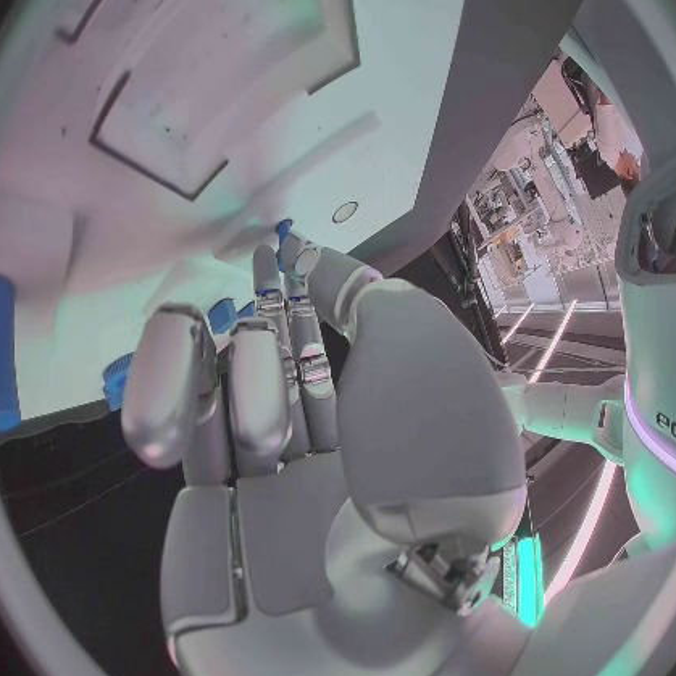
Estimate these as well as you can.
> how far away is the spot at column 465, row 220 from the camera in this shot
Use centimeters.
54.7
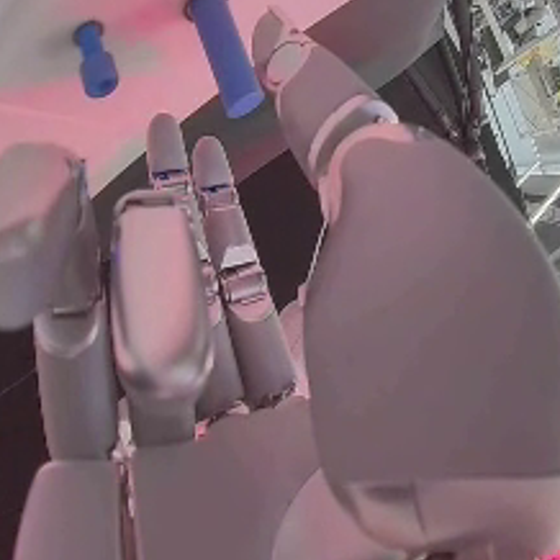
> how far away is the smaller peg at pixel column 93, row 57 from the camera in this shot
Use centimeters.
10.0
